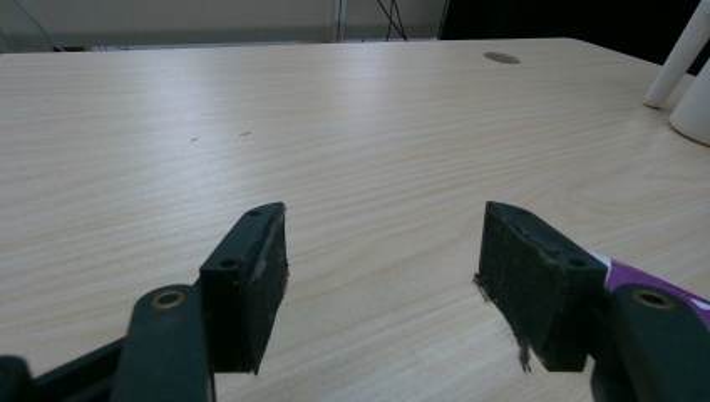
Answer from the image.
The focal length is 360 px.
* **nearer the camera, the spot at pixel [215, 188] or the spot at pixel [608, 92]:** The spot at pixel [215, 188].
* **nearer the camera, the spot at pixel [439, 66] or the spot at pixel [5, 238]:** The spot at pixel [5, 238].
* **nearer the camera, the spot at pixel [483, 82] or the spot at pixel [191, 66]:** The spot at pixel [191, 66].
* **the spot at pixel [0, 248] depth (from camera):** 15.0cm.
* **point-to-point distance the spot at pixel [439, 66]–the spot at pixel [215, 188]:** 31.6cm.
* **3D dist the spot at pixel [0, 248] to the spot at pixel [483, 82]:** 39.7cm.
